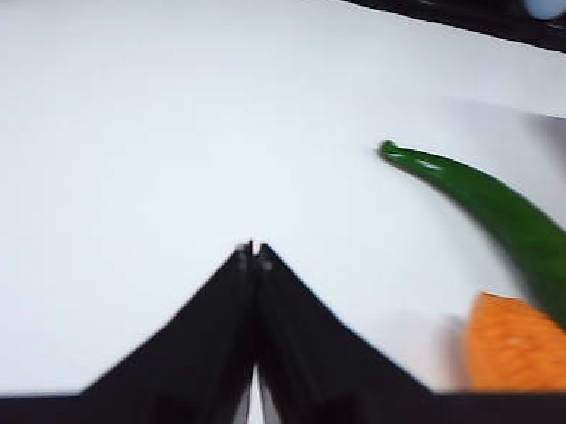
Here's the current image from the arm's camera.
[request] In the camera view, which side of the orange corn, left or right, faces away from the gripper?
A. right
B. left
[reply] A
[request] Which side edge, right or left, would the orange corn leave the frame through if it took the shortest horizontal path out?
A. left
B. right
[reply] B
